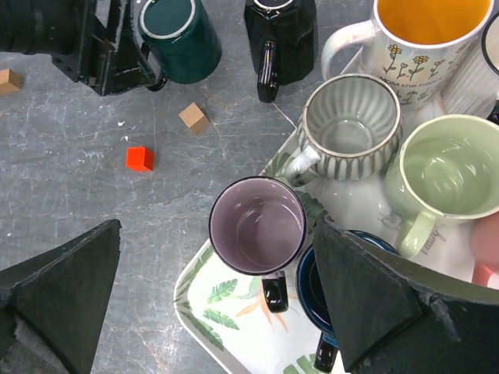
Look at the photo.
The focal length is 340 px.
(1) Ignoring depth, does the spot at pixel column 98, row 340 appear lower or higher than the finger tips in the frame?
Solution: lower
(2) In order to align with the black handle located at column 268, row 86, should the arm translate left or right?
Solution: right
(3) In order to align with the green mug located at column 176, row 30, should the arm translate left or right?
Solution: left
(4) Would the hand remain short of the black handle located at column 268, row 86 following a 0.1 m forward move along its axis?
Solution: yes
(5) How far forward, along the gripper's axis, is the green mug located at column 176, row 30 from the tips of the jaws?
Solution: 0.297 m
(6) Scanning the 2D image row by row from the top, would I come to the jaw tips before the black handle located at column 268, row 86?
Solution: no
